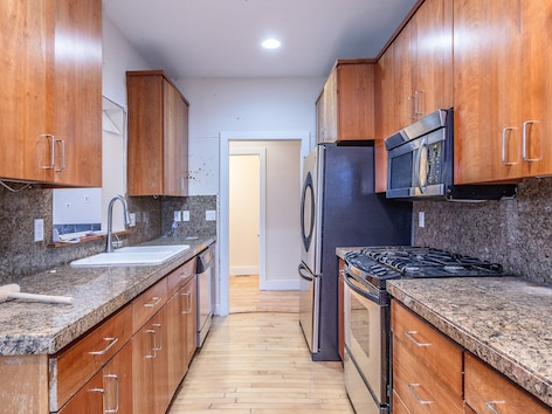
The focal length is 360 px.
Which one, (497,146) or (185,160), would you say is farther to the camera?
(185,160)

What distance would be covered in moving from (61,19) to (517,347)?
189cm

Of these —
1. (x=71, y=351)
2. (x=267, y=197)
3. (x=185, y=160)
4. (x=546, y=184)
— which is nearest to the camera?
(x=71, y=351)

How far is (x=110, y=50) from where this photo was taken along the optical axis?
2.74m

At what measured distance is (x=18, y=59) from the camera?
117 cm

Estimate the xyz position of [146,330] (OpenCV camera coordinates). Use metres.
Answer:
(-0.61, 0.58, 1.64)

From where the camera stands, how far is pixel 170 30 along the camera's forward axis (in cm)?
292

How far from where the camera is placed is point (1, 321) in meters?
0.97

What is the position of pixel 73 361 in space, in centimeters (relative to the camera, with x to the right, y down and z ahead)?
(-58, 44, 99)

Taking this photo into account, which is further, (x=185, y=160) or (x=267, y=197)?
(x=267, y=197)

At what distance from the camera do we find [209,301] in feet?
11.4

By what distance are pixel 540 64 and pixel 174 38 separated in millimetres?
2720

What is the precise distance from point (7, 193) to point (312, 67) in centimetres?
307

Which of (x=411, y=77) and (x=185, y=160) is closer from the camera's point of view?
(x=411, y=77)

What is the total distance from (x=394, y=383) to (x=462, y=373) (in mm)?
603

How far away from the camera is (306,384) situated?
2.52 meters

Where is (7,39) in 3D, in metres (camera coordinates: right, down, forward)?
(-0.87, -0.54, 1.12)

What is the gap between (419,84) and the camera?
6.78ft

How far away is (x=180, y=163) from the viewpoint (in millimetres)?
3632

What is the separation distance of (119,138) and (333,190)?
6.01 ft

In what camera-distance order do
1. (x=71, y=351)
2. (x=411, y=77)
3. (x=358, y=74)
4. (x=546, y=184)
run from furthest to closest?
1. (x=358, y=74)
2. (x=411, y=77)
3. (x=546, y=184)
4. (x=71, y=351)

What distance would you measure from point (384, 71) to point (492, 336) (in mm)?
2224

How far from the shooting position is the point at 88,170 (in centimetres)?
163
